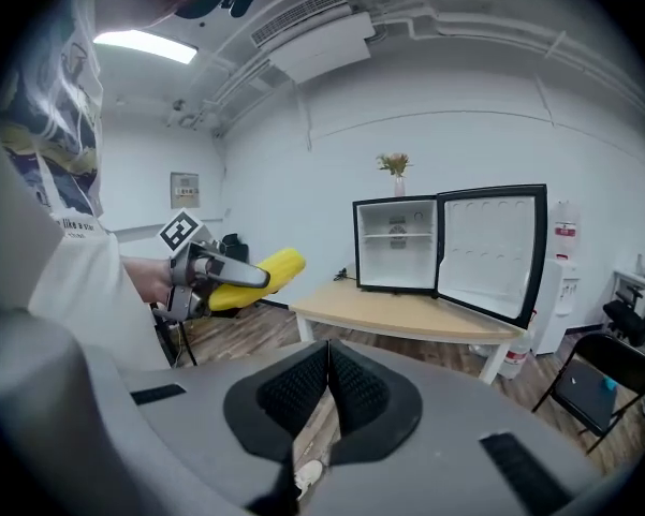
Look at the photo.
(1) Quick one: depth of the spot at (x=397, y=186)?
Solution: 0.76 m
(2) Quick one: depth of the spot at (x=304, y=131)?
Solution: 1.54 m
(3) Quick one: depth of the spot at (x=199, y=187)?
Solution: 1.96 m
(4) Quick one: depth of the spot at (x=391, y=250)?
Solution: 0.90 m
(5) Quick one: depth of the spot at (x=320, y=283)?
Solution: 1.78 m
